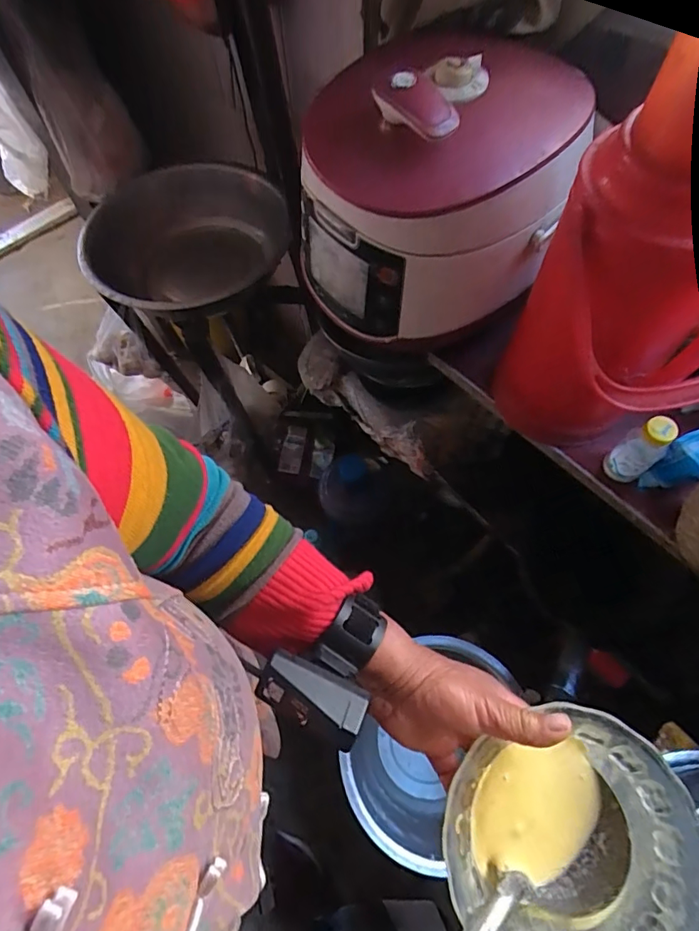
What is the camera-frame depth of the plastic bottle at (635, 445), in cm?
52.8
